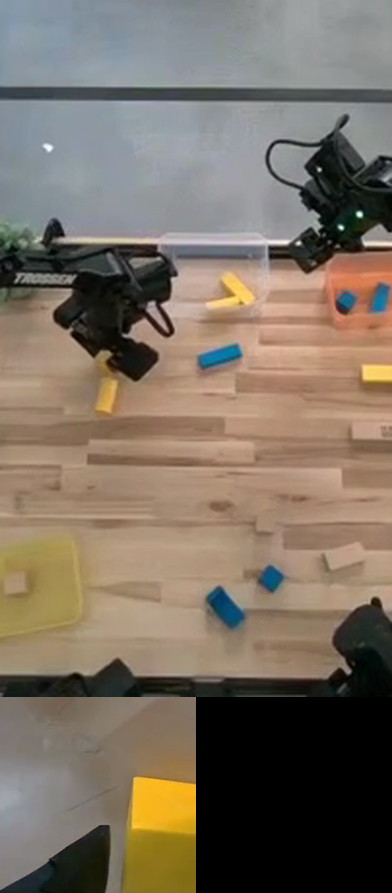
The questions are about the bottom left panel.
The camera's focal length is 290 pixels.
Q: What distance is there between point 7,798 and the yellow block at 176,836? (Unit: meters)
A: 0.069 m
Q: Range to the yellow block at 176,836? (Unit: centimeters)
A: 7.8 cm
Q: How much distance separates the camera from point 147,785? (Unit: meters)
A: 0.098 m
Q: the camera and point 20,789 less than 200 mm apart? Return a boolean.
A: true
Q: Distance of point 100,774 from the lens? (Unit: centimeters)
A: 10.6 cm
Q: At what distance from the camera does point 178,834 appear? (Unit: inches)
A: 3.0 in
